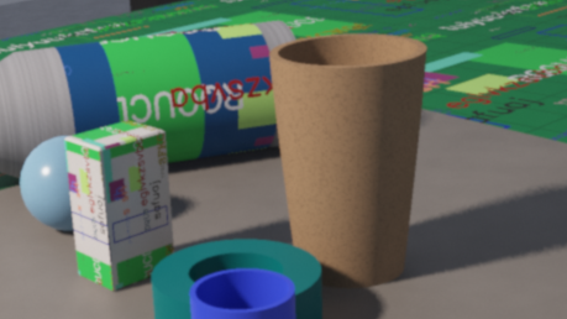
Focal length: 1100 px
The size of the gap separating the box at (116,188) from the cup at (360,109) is 4.1 centimetres.
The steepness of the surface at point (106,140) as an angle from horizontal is 2 degrees.
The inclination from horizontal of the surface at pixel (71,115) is 79 degrees.
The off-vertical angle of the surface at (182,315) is 0 degrees.
